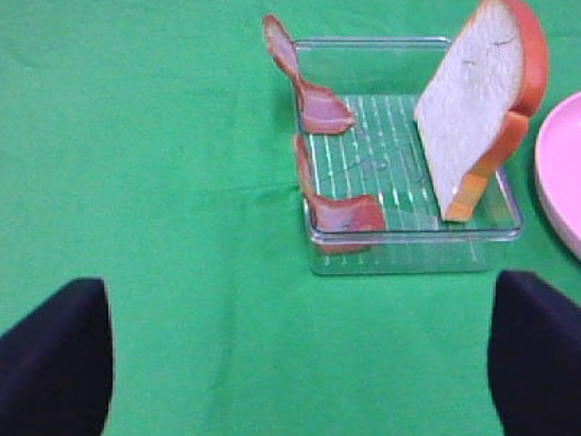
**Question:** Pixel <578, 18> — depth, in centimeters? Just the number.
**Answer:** 66.4

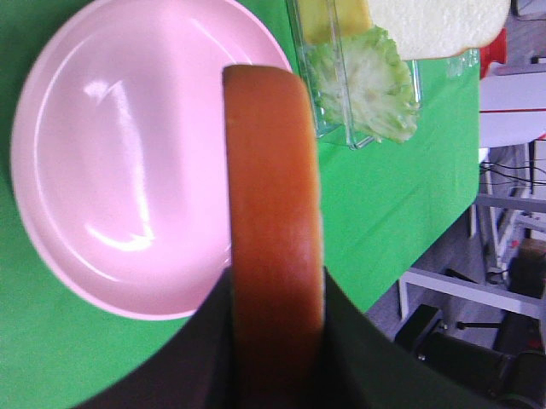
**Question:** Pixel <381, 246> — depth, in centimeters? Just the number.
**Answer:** 51.7

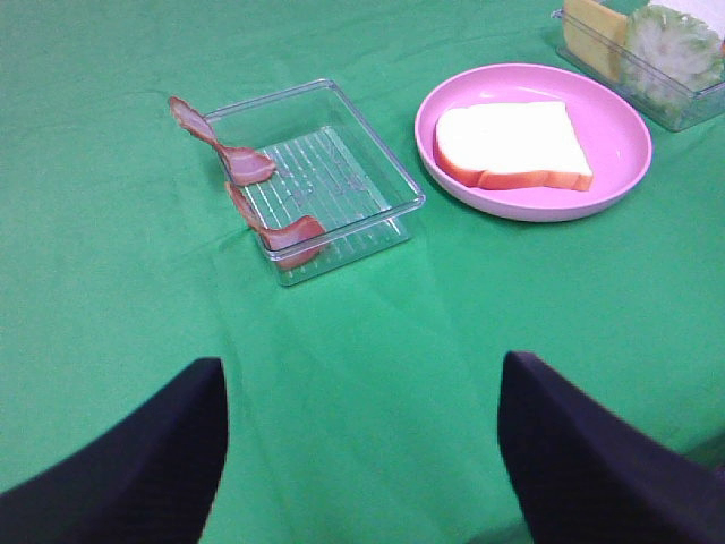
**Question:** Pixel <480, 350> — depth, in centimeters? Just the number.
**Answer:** 40.3

